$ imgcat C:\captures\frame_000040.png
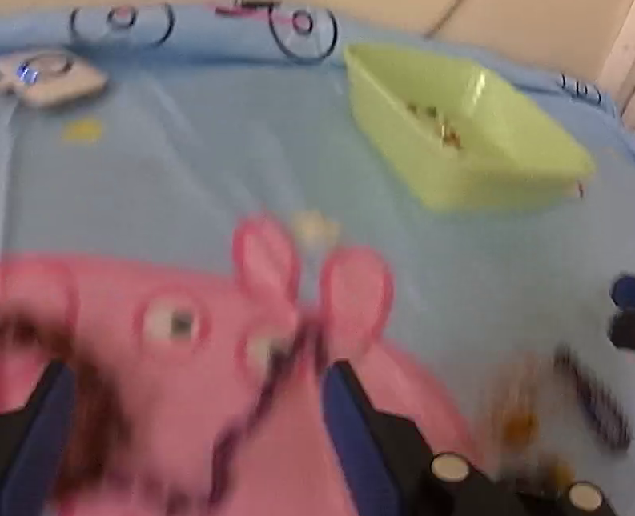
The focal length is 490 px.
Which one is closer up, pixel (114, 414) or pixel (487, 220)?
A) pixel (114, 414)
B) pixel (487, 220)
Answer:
A) pixel (114, 414)
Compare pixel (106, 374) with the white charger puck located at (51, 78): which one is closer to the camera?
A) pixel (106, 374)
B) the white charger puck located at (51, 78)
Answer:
A) pixel (106, 374)
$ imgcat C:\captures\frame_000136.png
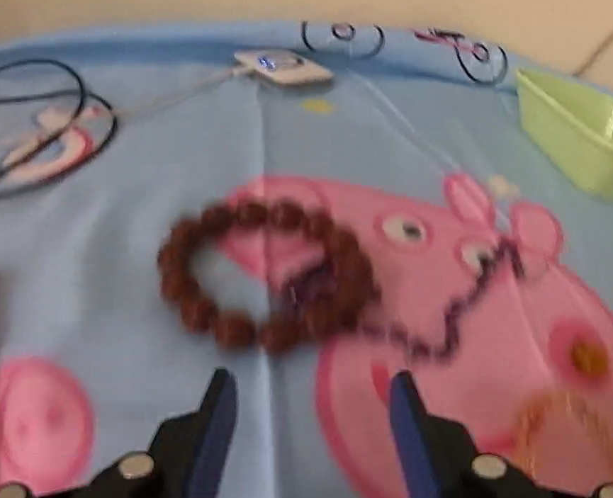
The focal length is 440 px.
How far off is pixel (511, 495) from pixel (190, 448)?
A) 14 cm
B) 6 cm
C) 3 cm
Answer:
B) 6 cm
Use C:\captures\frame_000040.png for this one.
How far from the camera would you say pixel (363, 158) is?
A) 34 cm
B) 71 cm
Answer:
A) 34 cm
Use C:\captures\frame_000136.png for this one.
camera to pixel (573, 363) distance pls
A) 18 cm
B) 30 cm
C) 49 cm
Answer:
A) 18 cm
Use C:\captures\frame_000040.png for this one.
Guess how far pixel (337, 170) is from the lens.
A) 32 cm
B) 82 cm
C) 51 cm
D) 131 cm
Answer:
A) 32 cm
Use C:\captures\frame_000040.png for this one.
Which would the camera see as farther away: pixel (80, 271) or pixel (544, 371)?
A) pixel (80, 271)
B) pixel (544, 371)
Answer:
B) pixel (544, 371)
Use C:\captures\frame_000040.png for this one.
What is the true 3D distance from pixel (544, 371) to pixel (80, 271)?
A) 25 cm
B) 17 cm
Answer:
A) 25 cm
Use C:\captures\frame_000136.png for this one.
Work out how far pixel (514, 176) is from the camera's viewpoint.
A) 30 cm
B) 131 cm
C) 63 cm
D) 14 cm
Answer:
A) 30 cm
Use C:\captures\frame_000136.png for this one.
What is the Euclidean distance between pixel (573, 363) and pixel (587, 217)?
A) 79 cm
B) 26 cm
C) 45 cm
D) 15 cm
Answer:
D) 15 cm
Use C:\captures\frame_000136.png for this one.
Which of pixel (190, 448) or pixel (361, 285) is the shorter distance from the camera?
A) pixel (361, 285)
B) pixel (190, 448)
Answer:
B) pixel (190, 448)
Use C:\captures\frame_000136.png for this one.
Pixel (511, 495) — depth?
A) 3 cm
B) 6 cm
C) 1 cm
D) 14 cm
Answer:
B) 6 cm
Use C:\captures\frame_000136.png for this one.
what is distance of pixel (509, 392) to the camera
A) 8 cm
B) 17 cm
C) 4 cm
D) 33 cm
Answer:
B) 17 cm
